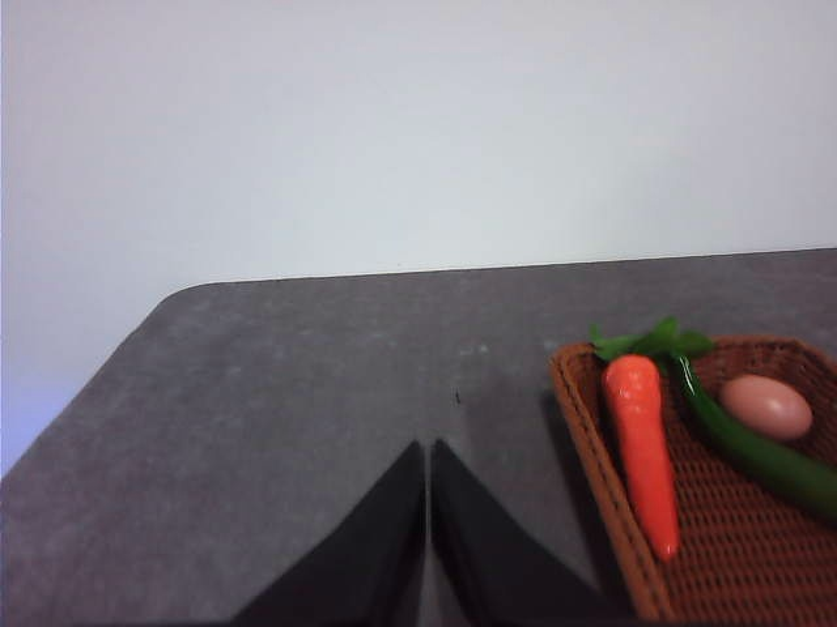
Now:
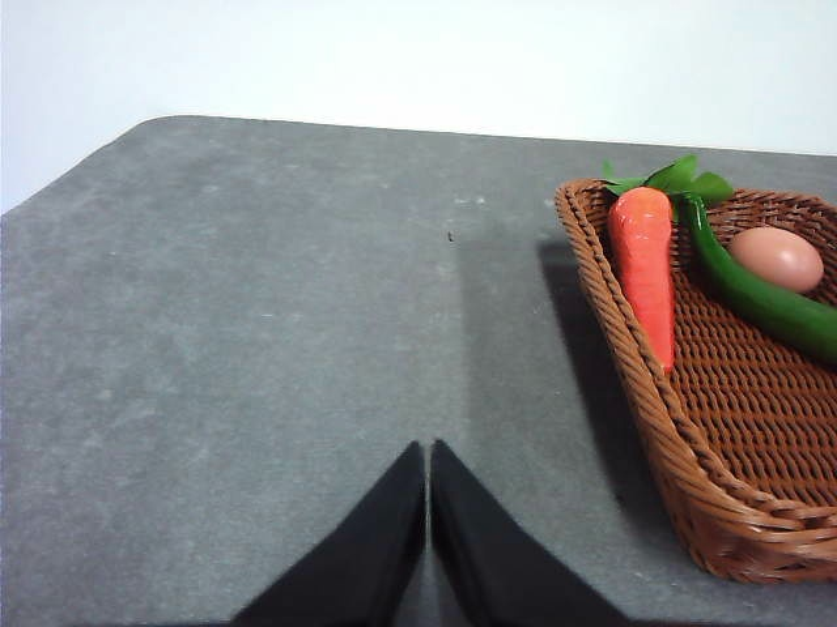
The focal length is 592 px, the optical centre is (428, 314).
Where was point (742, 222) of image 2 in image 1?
[729, 367]
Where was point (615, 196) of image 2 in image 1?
[604, 363]
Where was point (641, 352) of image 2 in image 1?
[640, 567]
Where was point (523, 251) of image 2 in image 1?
[528, 407]
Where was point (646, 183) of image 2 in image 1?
[632, 350]
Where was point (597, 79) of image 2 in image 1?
[578, 209]
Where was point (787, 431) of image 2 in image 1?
[795, 608]
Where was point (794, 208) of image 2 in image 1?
[777, 350]
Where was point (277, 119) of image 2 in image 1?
[289, 278]
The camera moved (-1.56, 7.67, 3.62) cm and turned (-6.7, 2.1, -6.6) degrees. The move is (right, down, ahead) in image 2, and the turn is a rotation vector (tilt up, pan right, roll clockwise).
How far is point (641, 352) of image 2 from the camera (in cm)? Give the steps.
In image 1: (640, 567)
Lens distortion: small
Corrected for the turn = (640, 567) rotated by (6.7, -2.1, 6.6) degrees = (583, 506)
Parallax in y = 506 - 352 = 154 px
Pixels from centre = 506 - 314 = 192 px
Depth = (focal length × move down - pixels from centre × move ahead) / parallax = (592 × 7.67 - 192 × 3.62) / 154 = (4540.64 - 695.04) / 154 = 3845.6 / 154 = 25.0 cm
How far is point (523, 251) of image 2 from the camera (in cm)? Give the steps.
In image 1: (528, 407)
Lens distortion: small
Corrected for the turn = (528, 407) rotated by (6.7, -2.1, 6.6) degrees = (498, 346)
Parallax in y = 346 - 251 = 95 px
Pixels from centre = 346 - 314 = 32 px
Depth = (focal length × move down - pixels from centre × move ahead) / parallax = (592 × 7.67 - 32 × 3.62) / 95 = (4540.64 - 115.84) / 95 = 4424.8 / 95 = 46.6 cm
